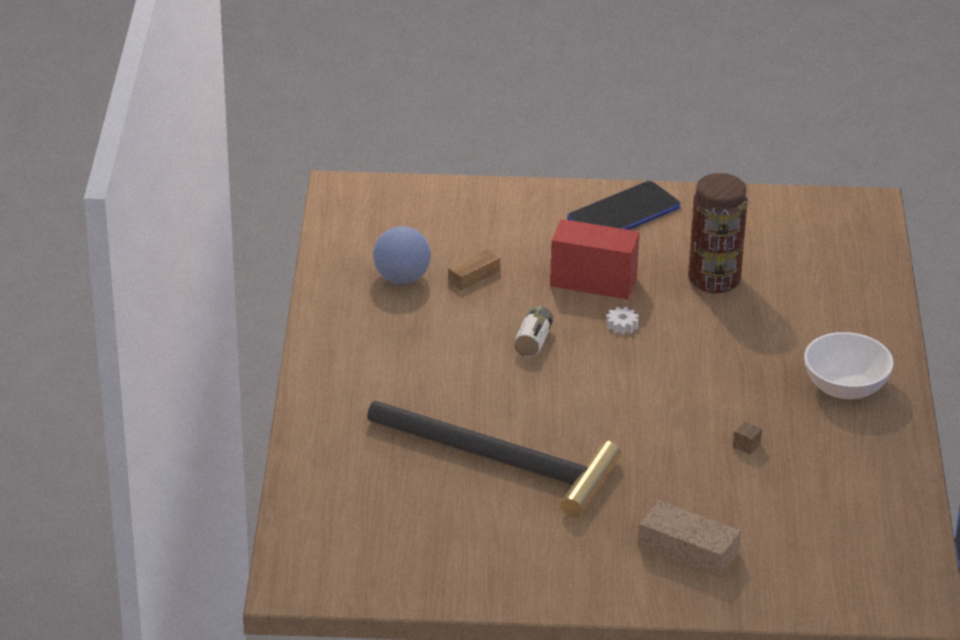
distance from camera to the box at (689, 538)	301cm
depth reading for pixel (576, 289)	343cm
real distance the block at (474, 269) to the box at (689, 538)	56cm
Euclidean distance the jar at (717, 233) to the bowl at (848, 364)	23cm
distance from camera to the bowl at (848, 364)	330cm
